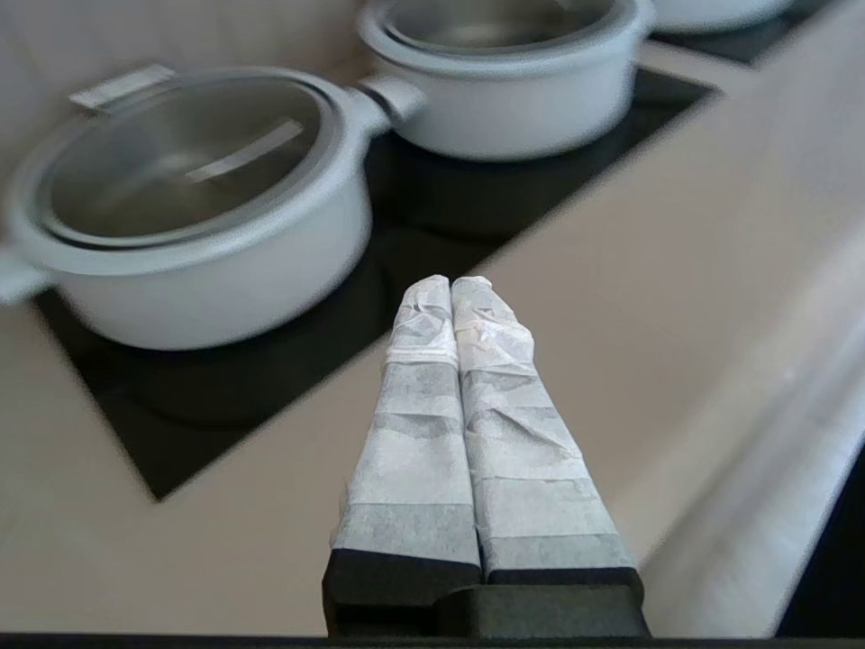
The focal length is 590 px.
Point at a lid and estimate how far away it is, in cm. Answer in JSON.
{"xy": [181, 165], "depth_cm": 68.0}
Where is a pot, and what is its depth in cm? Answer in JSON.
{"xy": [186, 262], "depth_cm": 44.2}
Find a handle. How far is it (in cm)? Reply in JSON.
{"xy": [9, 276], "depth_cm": 48.6}
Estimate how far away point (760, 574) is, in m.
0.377
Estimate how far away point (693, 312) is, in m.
0.532
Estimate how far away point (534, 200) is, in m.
0.655
